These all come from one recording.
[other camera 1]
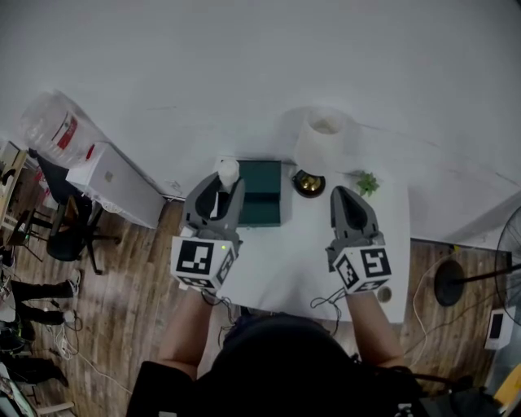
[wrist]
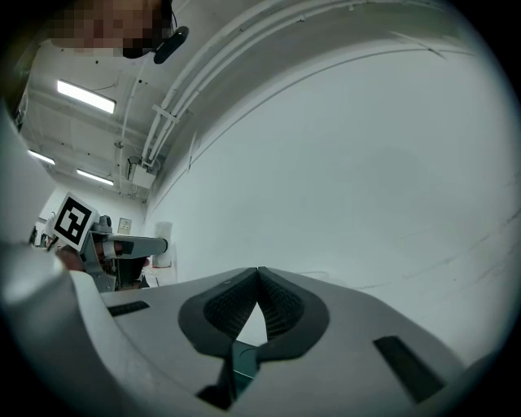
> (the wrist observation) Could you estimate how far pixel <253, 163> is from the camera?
approx. 63.9 cm
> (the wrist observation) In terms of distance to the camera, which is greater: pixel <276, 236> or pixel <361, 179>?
pixel <276, 236>
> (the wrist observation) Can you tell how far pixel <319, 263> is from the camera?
approx. 33.7 cm
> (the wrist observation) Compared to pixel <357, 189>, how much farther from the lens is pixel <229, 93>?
approx. 104.3 cm
